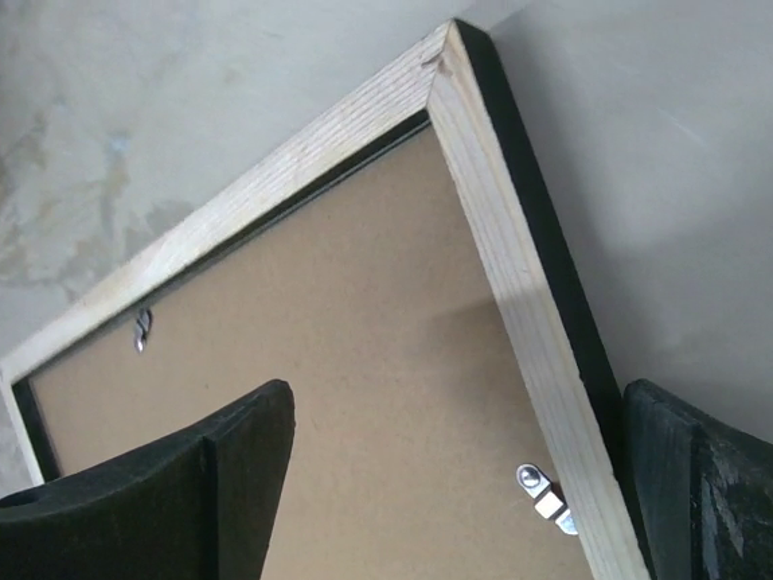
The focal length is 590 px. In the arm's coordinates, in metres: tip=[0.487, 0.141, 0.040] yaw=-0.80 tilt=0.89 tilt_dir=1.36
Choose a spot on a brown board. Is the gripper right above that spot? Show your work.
Brown board: at (344, 308)
Going straight down, the gripper lands at: (501, 374)
Gap right in the picture ≈ -0.059 m
Gap up in the picture ≈ 0.014 m
Picture right, in the arm's axes = (cos(yaw), sin(yaw)) = (cos(-0.80), sin(-0.80)) = (0.697, -0.717)
Picture up, in the arm's axes = (-sin(yaw), cos(yaw)) = (0.717, 0.697)
Move = gap right × picture right + gap up × picture up = -0.059 × (0.697, -0.717) + 0.014 × (0.717, 0.697) = (-0.031, 0.052) m
Target = tip + move = (0.487, 0.141) + (-0.031, 0.052) = (0.456, 0.193) m
Distance to move = √((-0.031)² + 0.052²) = 0.061 m
Lined up (within 0.02 m)? 0.061 ≥ 0.02, so no
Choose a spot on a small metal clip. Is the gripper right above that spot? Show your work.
Small metal clip: at (141, 333)
Going straight down, the gripper lands at: (501, 374)
Gap right in the picture ≈ -0.184 m
Gap up in the picture ≈ -0.007 m, ignoring height (the point only appears above the landing spot because of the viewpoint)
Picture right, in the arm's axes = (cos(yaw), sin(yaw)) = (cos(-0.80), sin(-0.80)) = (0.697, -0.717)
Picture up, in the arm's axes = (-sin(yaw), cos(yaw)) = (0.717, 0.697)
Move = gap right × picture right + gap up × picture up = -0.184 × (0.697, -0.717) + (-0.007) × (0.717, 0.697) = (-0.133, 0.127) m
Target = tip + move = (0.487, 0.141) + (-0.133, 0.127) = (0.354, 0.268) m
Distance to move = √((-0.133)² + 0.127²) = 0.184 m
Lined up (within 0.02 m)? 0.184 ≥ 0.02, so no
